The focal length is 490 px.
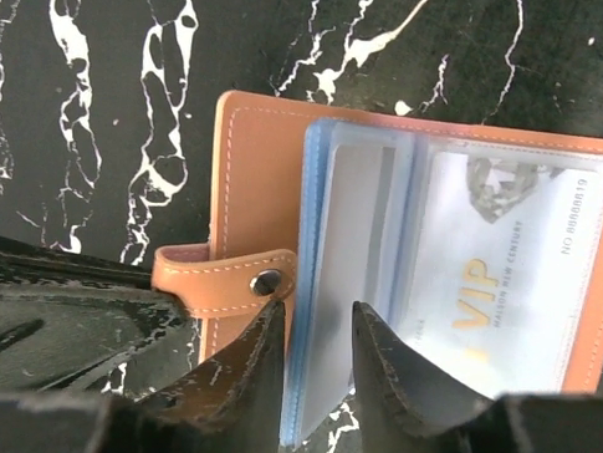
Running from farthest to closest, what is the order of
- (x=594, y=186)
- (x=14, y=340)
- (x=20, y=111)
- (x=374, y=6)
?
1. (x=20, y=111)
2. (x=374, y=6)
3. (x=594, y=186)
4. (x=14, y=340)

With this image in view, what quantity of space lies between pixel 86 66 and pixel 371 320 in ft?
0.607

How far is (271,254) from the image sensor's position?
135 millimetres

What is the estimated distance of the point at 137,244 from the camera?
235 millimetres

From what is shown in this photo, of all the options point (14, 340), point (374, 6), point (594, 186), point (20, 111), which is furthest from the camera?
point (20, 111)

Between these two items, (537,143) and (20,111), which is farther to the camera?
(20,111)

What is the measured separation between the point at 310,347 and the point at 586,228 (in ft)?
0.330

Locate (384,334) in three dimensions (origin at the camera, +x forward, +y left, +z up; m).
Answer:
(0.113, -0.020, -0.025)

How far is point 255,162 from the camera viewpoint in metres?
0.137

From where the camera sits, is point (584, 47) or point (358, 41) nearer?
point (584, 47)

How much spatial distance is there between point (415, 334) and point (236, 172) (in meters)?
0.094

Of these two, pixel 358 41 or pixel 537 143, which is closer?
pixel 537 143

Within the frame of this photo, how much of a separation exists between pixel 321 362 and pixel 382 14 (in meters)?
0.124

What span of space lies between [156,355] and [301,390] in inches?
5.23

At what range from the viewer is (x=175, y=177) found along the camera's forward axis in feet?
0.726

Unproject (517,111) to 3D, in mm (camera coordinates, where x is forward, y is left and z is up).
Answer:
(165, -74, 39)

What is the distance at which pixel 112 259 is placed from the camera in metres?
0.242

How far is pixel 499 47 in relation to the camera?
165 mm

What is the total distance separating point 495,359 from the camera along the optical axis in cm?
17.1

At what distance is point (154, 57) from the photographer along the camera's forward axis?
21.6 centimetres

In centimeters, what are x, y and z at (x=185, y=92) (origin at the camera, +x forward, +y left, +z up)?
(21.3, 4.9, 5.7)

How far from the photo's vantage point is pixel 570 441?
0.102 ft

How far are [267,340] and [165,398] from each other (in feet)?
0.116
